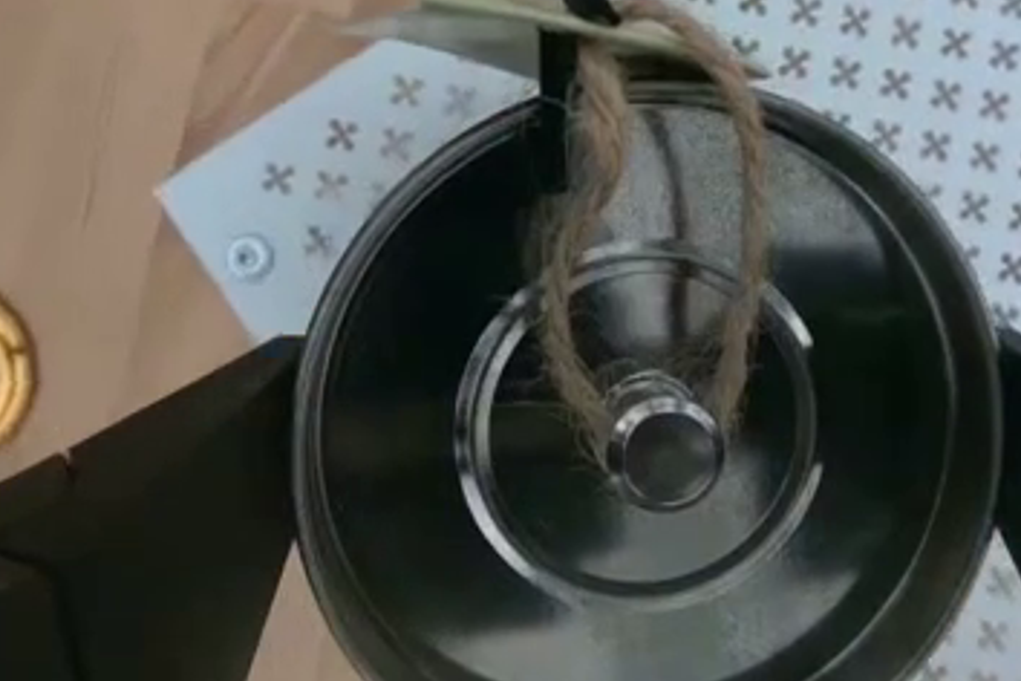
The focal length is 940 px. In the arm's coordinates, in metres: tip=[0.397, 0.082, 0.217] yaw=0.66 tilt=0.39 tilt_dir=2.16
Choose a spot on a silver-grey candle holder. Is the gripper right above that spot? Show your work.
Silver-grey candle holder: at (644, 440)
Where the gripper would land: (640, 371)
Gap right in the picture ≈ -0.002 m
Gap up in the picture ≈ -0.003 m
Picture right, in the arm's axes = (cos(yaw), sin(yaw)) = (cos(0.66), sin(0.66)) = (0.790, 0.613)
Picture up, in the arm's axes = (-sin(yaw), cos(yaw)) = (-0.613, 0.790)
Move = gap right · picture right + gap up · picture up = -0.002 · (0.790, 0.613) + (-0.003) · (-0.613, 0.790) = (0.000, -0.004) m
Target = tip + move = (0.397, 0.082) + (0.000, -0.004) = (0.397, 0.078) m
Distance to move = √(0.000² + (-0.004)²) = 0.004 m
Lined up (within 0.02 m)? 0.004 < 0.02, so yes
